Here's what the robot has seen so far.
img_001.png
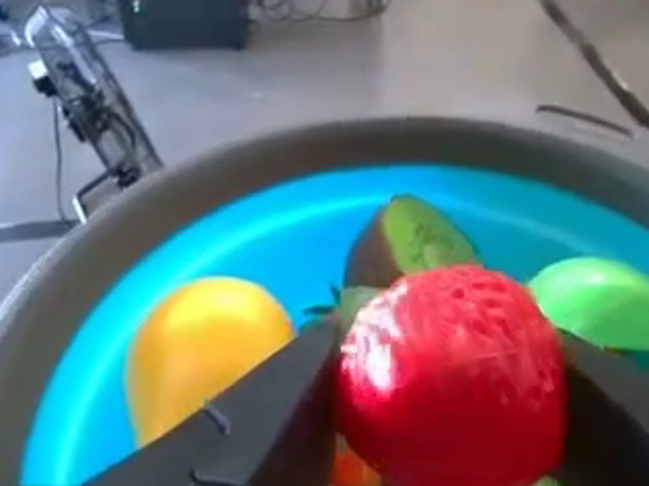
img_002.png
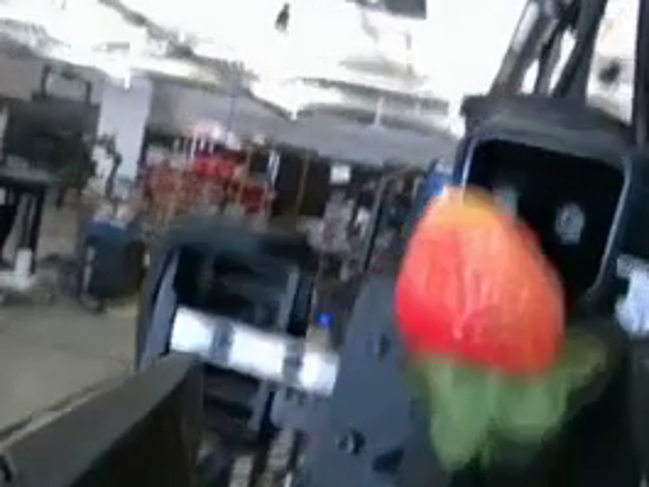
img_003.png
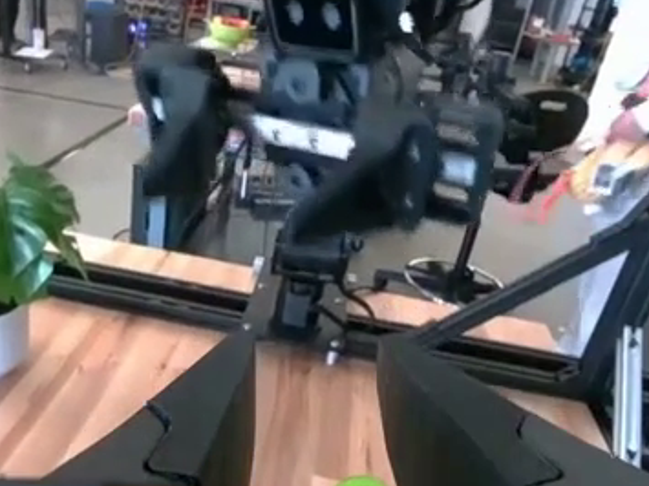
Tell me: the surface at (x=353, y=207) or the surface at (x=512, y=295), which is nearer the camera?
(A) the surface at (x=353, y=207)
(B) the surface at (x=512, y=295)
A
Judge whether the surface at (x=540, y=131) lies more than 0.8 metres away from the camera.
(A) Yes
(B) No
A
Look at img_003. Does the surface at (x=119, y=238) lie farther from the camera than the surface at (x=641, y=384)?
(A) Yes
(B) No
A
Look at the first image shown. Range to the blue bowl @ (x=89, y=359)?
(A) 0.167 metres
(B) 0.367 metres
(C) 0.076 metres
A
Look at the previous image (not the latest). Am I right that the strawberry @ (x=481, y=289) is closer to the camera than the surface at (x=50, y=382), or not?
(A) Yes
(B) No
A
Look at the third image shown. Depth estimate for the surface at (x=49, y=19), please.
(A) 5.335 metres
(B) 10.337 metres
A
